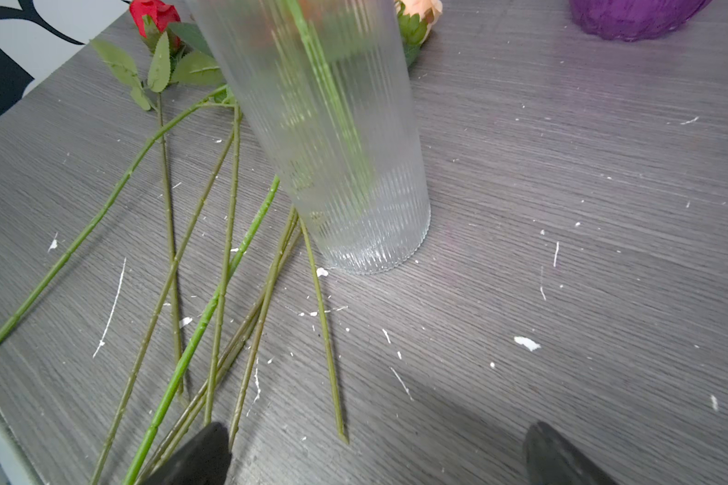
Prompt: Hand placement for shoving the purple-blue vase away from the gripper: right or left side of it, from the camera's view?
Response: Left

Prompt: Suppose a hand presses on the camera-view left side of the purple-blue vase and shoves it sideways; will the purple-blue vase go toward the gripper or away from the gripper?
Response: Away from the gripper

